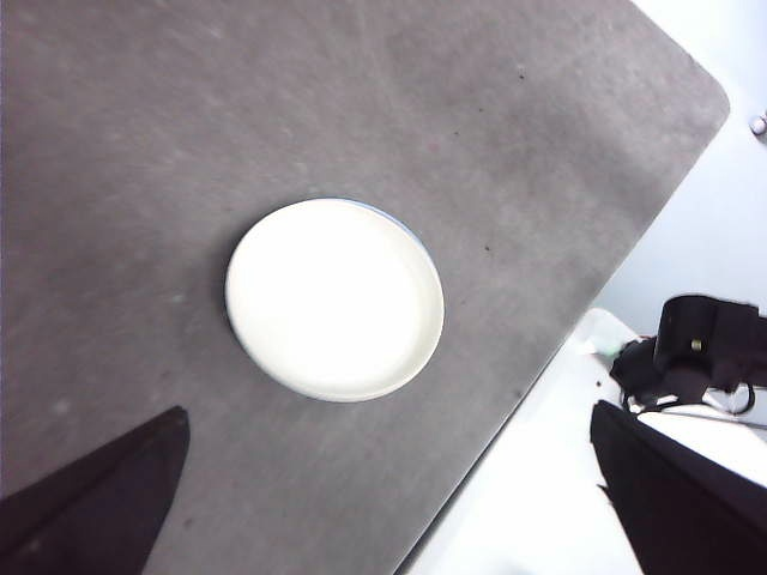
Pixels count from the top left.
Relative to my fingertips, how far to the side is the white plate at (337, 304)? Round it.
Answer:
left 5 cm
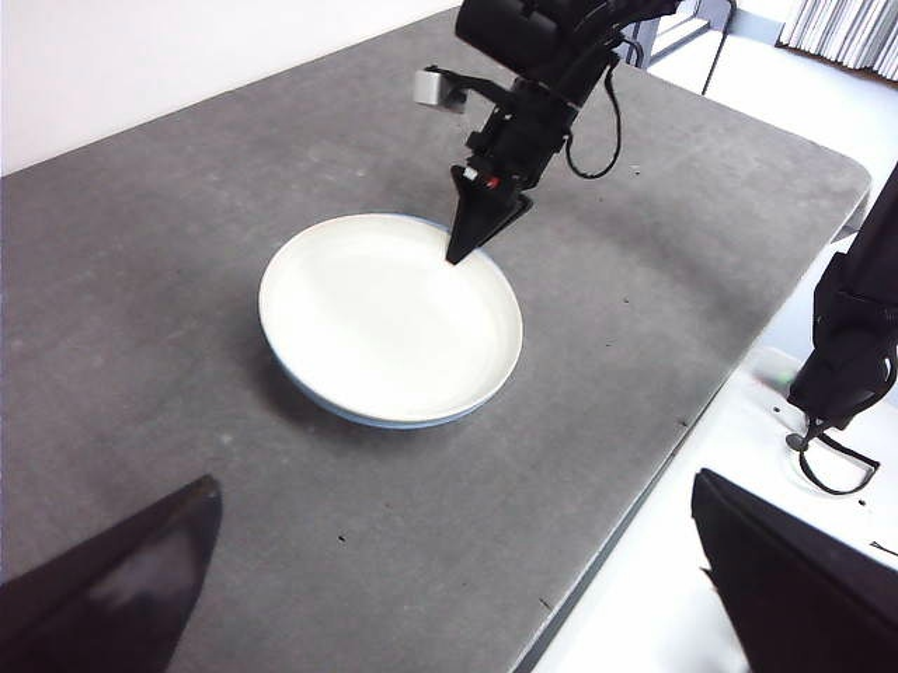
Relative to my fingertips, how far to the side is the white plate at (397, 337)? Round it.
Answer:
left 5 cm
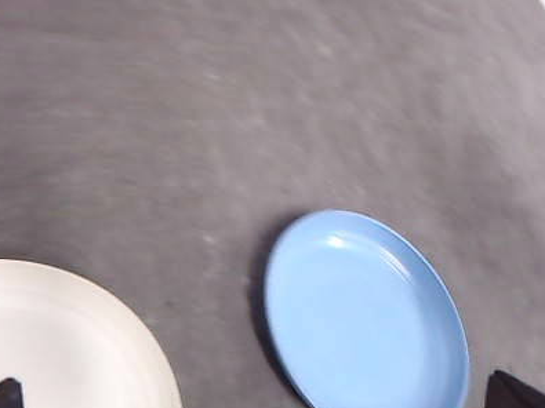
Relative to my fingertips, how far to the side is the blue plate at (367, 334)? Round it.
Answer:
right 9 cm
